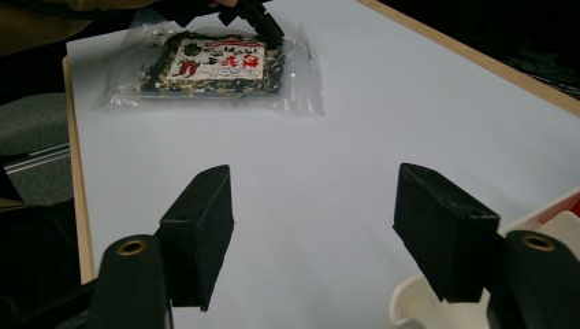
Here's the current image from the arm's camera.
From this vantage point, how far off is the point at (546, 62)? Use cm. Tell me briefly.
The distance between the lens and the point at (546, 62) is 169.0 cm.
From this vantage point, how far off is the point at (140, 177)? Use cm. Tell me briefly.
The distance between the lens and the point at (140, 177) is 28.0 cm.
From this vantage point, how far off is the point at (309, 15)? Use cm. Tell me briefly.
The distance between the lens and the point at (309, 15) is 52.4 cm.
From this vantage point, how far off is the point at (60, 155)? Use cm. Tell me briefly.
The distance between the lens and the point at (60, 155) is 122.1 cm.
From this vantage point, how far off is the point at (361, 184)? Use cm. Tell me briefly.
The distance between the lens and the point at (361, 184) is 27.3 cm.
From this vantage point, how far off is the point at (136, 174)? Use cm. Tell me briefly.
The distance between the lens and the point at (136, 174) is 28.2 cm.
